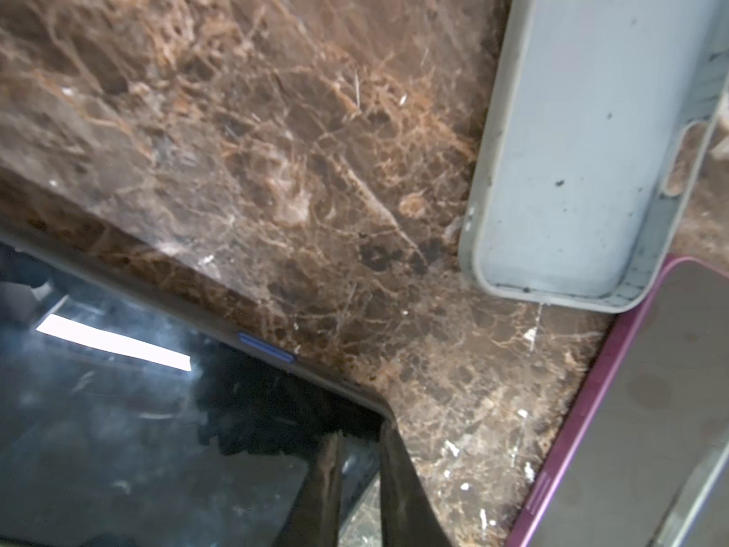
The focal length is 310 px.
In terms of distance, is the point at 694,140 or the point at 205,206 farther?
the point at 694,140

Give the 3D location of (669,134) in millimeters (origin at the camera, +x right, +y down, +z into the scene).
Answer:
(105, -45, 106)

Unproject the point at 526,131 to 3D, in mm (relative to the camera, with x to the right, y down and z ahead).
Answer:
(50, -41, 95)

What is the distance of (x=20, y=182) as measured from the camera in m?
0.07

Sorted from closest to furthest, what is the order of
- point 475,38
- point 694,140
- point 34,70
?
point 34,70, point 475,38, point 694,140

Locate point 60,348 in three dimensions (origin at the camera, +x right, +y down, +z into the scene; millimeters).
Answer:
(-72, 16, 71)

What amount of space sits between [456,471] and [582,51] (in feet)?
0.47

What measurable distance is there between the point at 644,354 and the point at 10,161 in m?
0.20

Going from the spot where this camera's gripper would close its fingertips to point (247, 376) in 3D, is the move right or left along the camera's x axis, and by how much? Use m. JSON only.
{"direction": "left", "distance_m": 0.030}

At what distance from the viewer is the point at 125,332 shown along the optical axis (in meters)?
0.07

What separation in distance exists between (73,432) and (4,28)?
8.8 cm

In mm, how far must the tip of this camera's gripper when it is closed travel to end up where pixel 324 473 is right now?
23

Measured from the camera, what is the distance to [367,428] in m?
0.10

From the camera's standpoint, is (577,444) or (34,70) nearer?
(34,70)

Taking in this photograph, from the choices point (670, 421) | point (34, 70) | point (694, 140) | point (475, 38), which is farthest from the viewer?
point (670, 421)

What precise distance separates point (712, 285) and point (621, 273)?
0.118ft

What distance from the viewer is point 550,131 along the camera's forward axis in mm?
97

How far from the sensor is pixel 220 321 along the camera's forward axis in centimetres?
8.5

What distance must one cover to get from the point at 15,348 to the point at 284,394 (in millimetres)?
62

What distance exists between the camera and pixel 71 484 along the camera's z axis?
79 mm

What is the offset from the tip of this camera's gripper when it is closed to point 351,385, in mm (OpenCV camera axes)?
(-2, -17, 2)

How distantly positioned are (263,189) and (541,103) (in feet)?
0.29

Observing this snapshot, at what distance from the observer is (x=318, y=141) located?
0.278 ft

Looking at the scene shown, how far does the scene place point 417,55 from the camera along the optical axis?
8.6 centimetres

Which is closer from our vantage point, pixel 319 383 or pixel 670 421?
pixel 319 383

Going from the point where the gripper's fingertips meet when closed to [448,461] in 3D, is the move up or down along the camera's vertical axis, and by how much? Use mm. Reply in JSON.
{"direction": "down", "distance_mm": 18}

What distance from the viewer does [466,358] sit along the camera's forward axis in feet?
0.36
